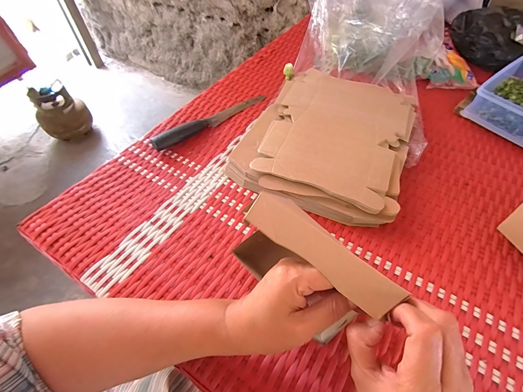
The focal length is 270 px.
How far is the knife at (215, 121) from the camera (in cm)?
51.3
